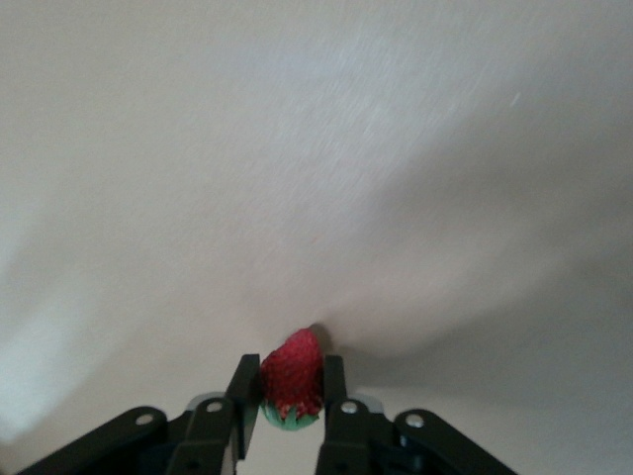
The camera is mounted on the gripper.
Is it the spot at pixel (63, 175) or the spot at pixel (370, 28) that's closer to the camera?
The spot at pixel (370, 28) is closest.
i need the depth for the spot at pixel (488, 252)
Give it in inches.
Somewhere near 5.3 in.
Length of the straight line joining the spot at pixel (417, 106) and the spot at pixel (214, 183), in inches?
About 3.6 in apart.
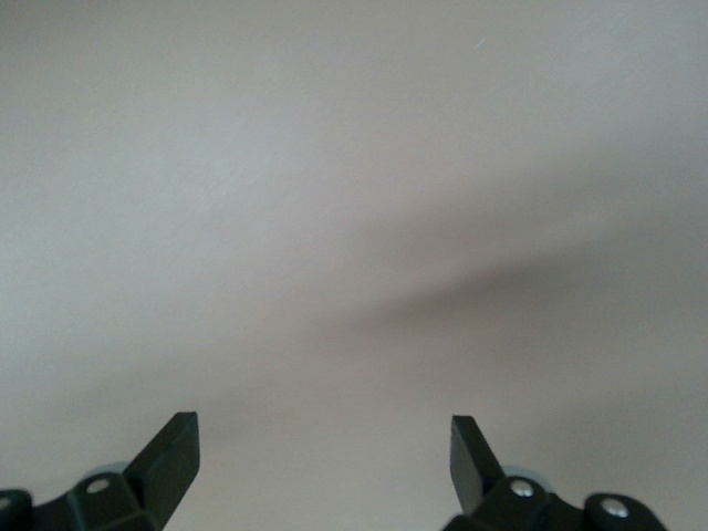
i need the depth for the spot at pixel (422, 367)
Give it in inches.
Somewhere near 15.2 in.
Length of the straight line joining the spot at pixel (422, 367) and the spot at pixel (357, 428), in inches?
About 3.3 in apart.
